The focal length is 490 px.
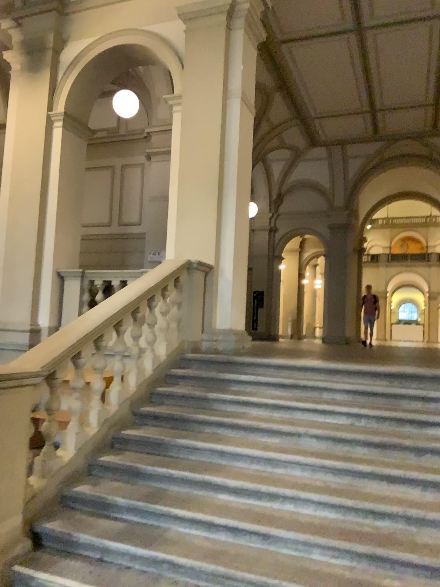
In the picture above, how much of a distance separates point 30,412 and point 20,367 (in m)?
0.31

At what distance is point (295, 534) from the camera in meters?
2.97

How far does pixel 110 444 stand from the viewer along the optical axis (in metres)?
3.94

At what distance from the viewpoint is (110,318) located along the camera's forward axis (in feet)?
13.3

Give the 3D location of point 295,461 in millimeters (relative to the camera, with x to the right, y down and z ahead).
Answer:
(541, 1225, 3561)

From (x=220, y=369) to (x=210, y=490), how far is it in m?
1.71

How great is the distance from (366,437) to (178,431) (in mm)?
1482

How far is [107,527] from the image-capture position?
10.3ft

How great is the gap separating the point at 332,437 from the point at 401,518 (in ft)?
2.87

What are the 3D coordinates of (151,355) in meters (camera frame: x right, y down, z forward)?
(-0.68, 0.62, 4.78)

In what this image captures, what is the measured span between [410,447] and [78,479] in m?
2.43

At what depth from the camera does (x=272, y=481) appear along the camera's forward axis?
11.1ft

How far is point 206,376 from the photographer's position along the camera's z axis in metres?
4.88

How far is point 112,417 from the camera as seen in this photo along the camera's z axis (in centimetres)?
414

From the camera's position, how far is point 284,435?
3875 mm

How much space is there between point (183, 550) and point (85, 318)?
184cm

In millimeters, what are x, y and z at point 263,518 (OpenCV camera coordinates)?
(269, 1431, 3105)

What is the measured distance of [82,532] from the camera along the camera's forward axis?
3.12 meters
